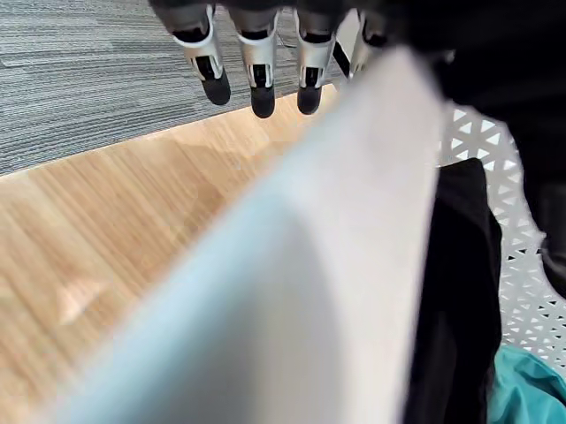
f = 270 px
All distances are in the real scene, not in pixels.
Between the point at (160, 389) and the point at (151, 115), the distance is 811 mm.
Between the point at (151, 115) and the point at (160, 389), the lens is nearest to the point at (160, 389).
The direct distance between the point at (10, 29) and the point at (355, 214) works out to 1005 mm.
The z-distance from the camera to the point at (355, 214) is 63 mm.
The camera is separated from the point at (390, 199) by 67 mm.
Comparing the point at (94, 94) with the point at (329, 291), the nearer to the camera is the point at (329, 291).
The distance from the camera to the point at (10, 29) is 627 mm.
